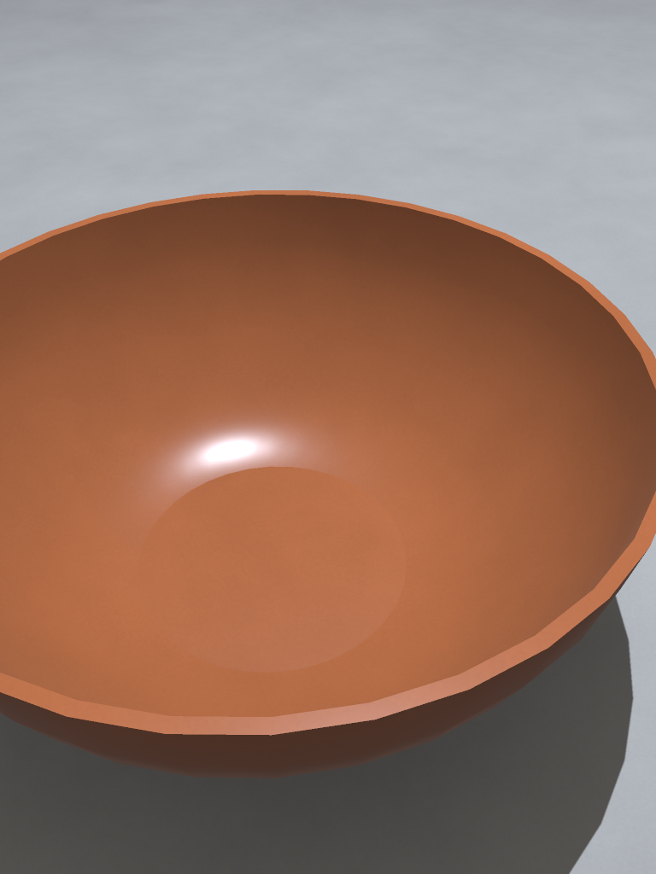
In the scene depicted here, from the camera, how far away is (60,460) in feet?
0.820

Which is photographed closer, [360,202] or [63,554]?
[63,554]

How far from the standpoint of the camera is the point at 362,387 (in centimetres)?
27.7

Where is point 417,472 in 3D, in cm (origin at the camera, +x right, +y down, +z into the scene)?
(2.6, 1.0, 26.2)

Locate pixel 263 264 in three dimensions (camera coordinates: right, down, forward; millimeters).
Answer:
(-20, -54, 276)

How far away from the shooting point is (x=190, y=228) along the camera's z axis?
0.878ft

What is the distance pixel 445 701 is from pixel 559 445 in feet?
0.354

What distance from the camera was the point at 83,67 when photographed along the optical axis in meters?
0.545

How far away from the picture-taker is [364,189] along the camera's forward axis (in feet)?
1.374

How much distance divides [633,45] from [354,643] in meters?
0.500

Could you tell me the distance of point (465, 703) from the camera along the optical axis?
0.472 feet

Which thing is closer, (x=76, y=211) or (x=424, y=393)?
(x=424, y=393)

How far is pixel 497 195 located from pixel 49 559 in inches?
10.96

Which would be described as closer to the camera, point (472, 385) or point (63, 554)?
point (63, 554)

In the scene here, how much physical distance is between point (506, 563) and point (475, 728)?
0.041 meters

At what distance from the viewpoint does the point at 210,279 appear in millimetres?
275

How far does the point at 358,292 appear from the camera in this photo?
27.6 cm
